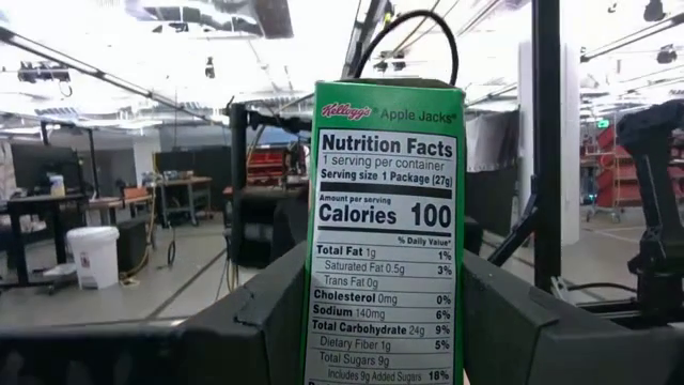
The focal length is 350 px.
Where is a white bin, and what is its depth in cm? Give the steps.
Location: (91, 240)
Opposite edges: (92, 227), (92, 287)
Apparent size = 287 - 227 = 60 px
Real size ≈ 62.9 cm
Distance = focal length * real size / apparent size = 350 * 62.9 / 60 = 366.9 cm
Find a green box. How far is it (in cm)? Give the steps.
Location: (381, 320)
Opposite edges: (309, 231), (463, 233)
Apparent size = sqrt((463 - 309)^2 + (233 - 231)^2) = 154 px
Real size ≈ 3.9 cm
Distance = focal length * real size / apparent size = 350 * 3.9 / 154 = 8.9 cm
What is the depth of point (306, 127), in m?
1.24
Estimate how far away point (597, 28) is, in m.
4.18
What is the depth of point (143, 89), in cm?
509.5
